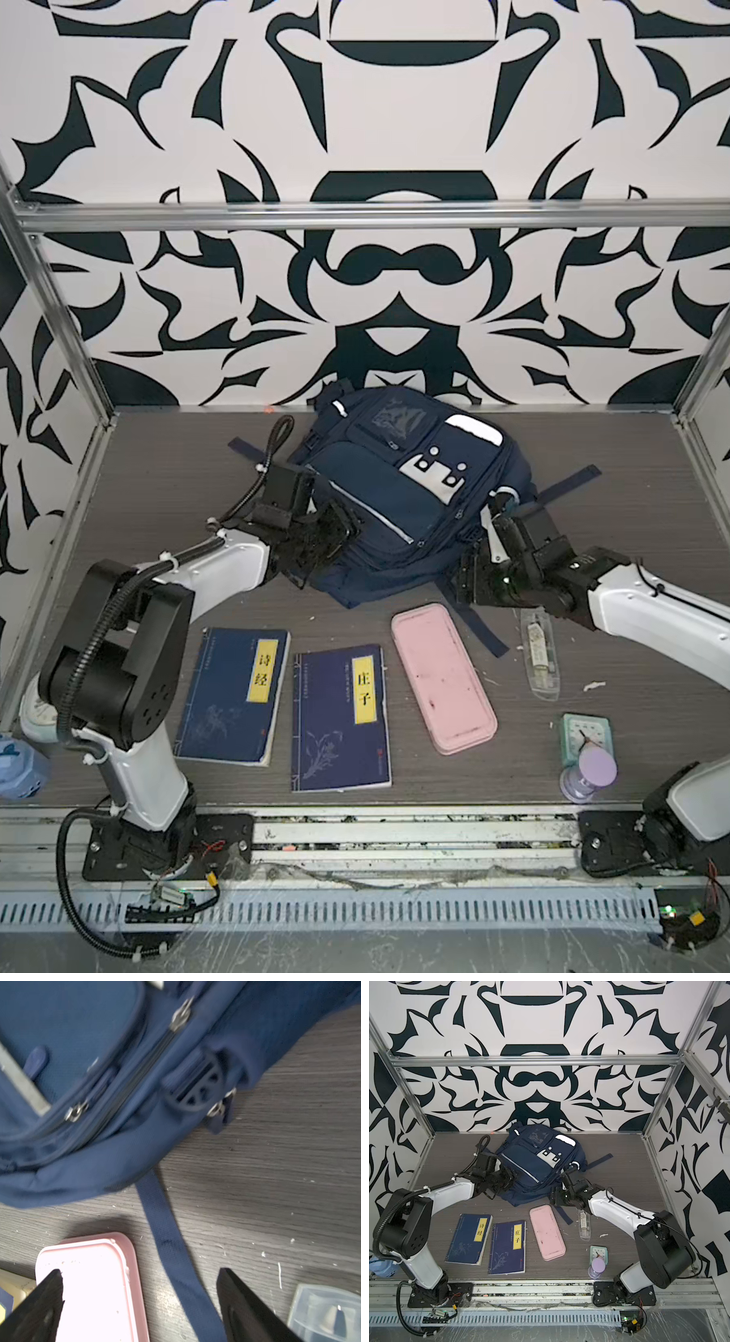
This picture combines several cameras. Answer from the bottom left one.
> Is the pink pencil case at x=91, y=1287 located more distant from the camera compared to pixel x=144, y=1062?
Yes.
> I want to know how far pixel x=113, y=1282 is from the camera.
14.5cm.
> For this image, determine the depth of the loose strap at x=166, y=1231.
17.0cm.
> Estimate depth: pixel x=360, y=1051.
15.9cm.
> What's the depth to pixel x=208, y=1274?
16.5cm.
> Report the depth value at pixel x=221, y=1201.
16.7cm.
> Depth check: which is nearer the camera, pixel x=284, y=1223 or pixel x=231, y=1001?
Pixel x=231, y=1001.
